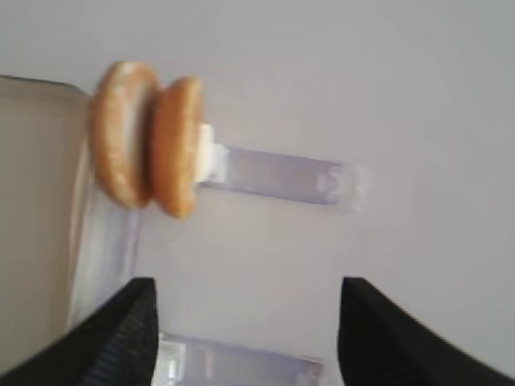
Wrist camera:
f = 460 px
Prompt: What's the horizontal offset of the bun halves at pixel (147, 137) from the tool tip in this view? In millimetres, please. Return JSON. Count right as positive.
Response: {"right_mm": -62}

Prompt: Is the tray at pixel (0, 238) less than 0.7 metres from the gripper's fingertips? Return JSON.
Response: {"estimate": true}

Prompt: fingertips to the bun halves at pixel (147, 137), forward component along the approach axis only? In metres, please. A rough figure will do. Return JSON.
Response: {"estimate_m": 0.18}

